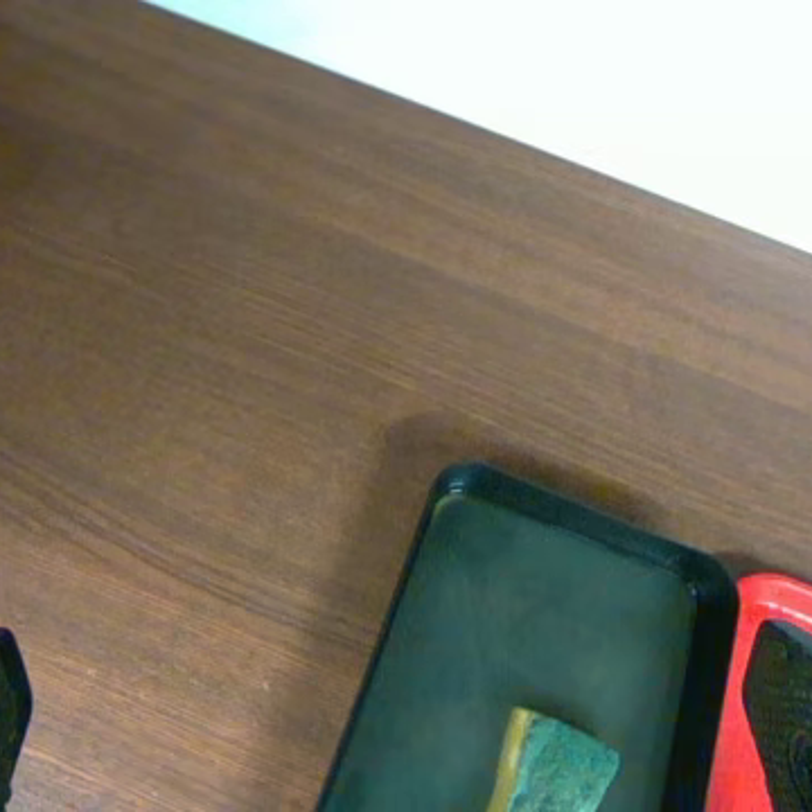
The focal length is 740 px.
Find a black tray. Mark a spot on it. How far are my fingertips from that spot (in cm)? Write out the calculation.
Where the fingertips would meet: pixel (387, 666), depth ≈ 9.5 cm
Black tray: pixel (562, 616), depth ≈ 43.7 cm
Ahead = object depth − fingertip depth = 43.7 − 9.5 = 34.2 cm
Right of the fingertips ≈ 10.1 cm
Down from the fingertips ≈ 9.1 cm
Straight-line distance = √(ahead² + right² + down²) = √(34.2² + 10.1² + 9.1²) = 36.8 cm
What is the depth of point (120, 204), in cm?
52.3
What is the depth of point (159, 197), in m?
0.529
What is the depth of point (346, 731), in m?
0.375
